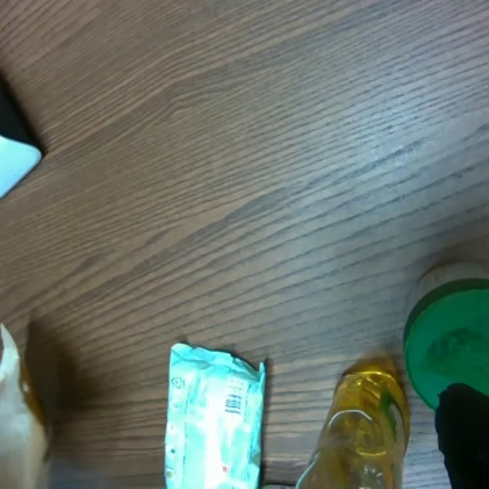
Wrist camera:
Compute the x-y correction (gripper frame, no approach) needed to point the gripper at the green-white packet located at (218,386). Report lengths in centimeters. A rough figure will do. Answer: Left by 1 cm, down by 15 cm.
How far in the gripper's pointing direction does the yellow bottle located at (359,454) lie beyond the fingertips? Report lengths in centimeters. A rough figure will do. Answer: 8 cm.
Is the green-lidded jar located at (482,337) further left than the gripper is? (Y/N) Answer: N.
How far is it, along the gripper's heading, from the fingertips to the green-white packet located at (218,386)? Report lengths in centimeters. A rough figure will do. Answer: 17 cm.
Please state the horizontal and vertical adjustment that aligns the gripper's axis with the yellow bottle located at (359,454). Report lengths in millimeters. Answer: Right by 64 mm, down by 110 mm.
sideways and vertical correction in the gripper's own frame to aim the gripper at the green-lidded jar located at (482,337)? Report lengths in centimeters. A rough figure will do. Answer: Right by 11 cm, down by 5 cm.
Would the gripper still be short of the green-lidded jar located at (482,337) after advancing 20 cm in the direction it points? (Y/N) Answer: N.
